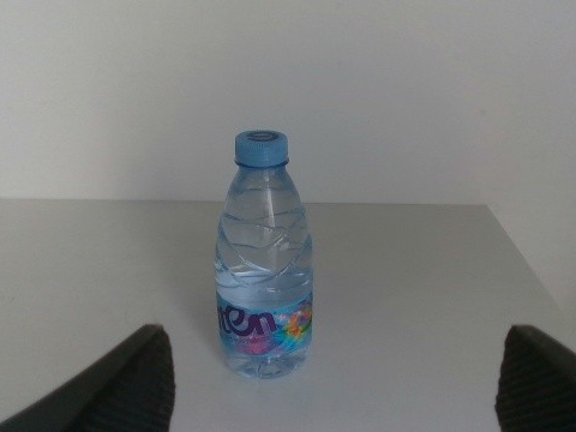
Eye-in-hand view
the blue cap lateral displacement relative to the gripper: Left 0.04 metres
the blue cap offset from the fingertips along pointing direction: 0.21 metres
